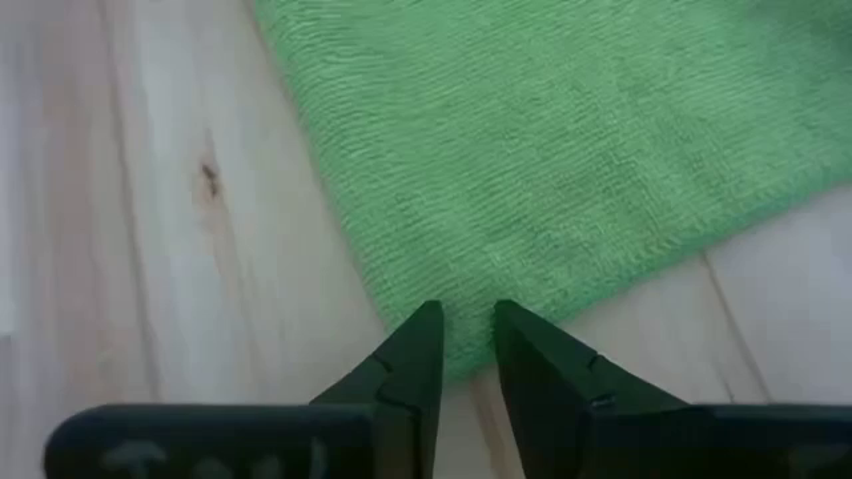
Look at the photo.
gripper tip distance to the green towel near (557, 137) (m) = 0.056
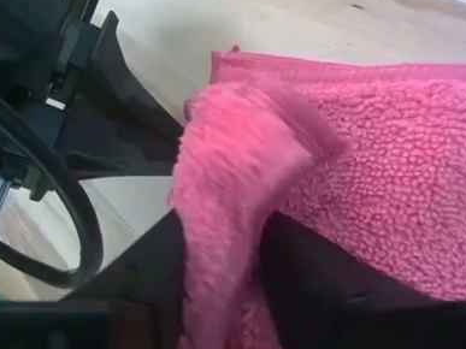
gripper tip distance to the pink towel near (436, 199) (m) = 0.078
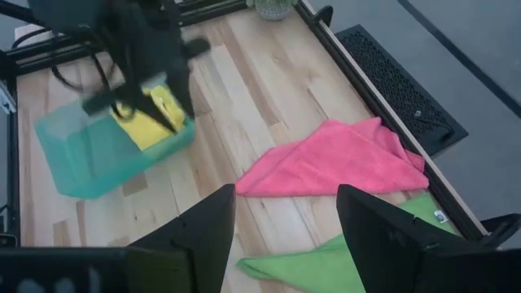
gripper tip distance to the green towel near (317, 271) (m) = 0.373
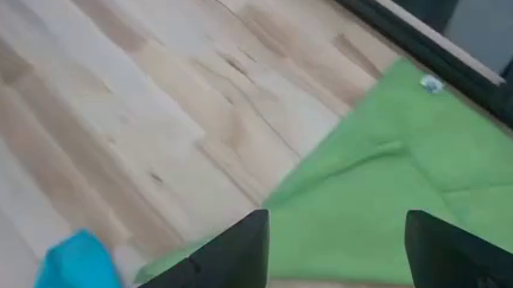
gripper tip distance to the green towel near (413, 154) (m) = 0.312
